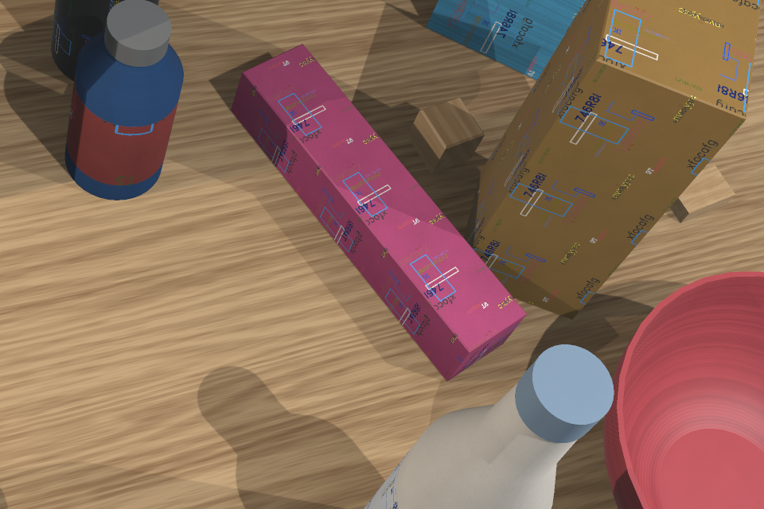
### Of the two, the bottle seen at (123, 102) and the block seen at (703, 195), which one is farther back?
the block

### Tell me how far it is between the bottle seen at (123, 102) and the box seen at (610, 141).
23.1 centimeters

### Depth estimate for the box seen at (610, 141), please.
62.8 centimeters

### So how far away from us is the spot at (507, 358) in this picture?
73.6 centimeters

